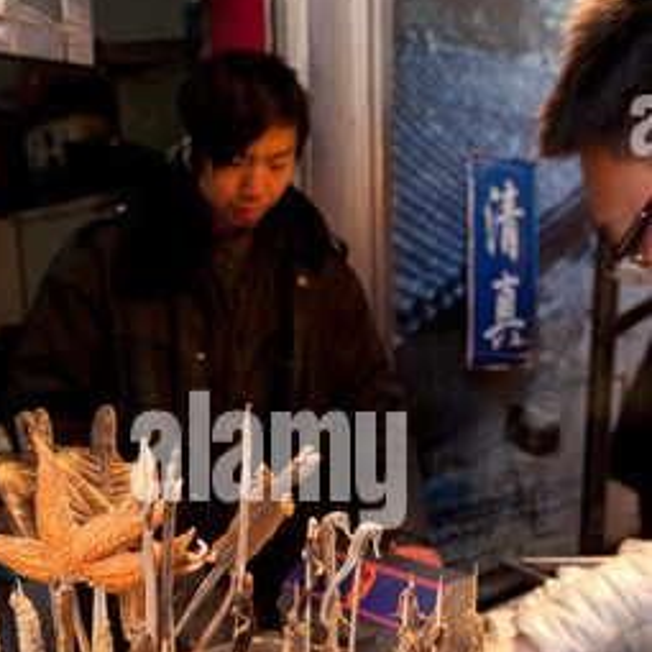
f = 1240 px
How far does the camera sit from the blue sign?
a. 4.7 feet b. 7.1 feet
b.
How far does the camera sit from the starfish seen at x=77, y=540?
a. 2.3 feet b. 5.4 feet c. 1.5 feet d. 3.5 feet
a.
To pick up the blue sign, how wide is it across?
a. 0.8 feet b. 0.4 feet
b.
